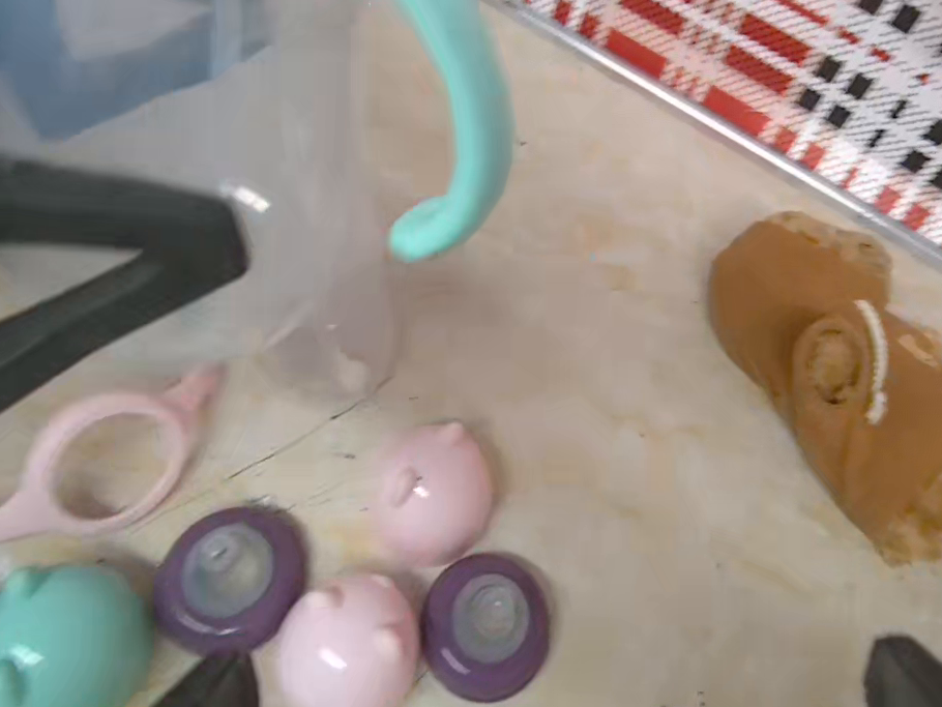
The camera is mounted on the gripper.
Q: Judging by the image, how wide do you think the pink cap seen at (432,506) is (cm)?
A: It's about 6.3 centimeters across.
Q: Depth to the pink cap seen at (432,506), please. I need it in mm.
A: About 357 millimeters from the camera.
